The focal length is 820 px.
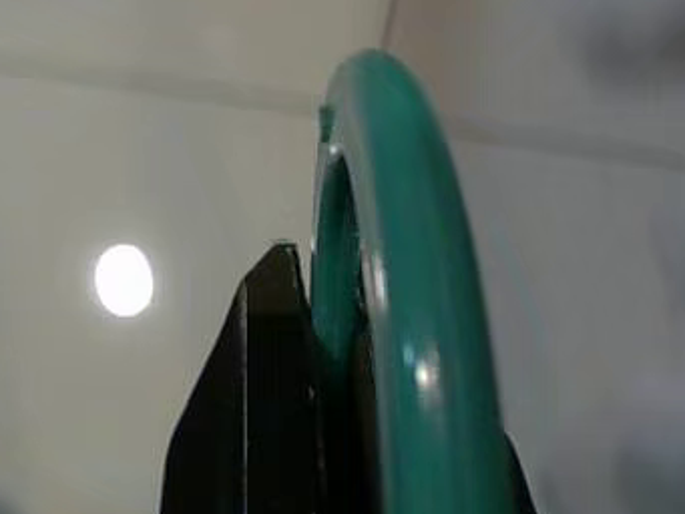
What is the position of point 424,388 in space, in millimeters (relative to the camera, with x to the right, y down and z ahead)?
(6, 9, 62)

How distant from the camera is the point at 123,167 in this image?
0.822m

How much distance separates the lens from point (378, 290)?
0.217 ft

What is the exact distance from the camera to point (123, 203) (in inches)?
31.97

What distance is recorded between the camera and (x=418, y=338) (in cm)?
6.3

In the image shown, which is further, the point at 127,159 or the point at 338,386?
the point at 127,159

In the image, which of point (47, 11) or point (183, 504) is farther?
point (47, 11)

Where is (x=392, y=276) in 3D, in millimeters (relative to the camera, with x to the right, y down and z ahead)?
(4, 1, 66)

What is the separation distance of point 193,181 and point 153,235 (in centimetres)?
6.7

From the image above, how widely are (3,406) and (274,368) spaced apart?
2.610 feet

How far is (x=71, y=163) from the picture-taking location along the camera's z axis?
83.2 cm

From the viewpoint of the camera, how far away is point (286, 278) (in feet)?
0.296

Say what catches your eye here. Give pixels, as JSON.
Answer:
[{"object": "green hanger", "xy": [408, 316]}]

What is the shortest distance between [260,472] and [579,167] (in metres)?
0.744

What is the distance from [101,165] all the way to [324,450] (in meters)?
0.800

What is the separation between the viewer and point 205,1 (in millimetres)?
857

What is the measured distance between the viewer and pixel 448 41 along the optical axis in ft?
2.667
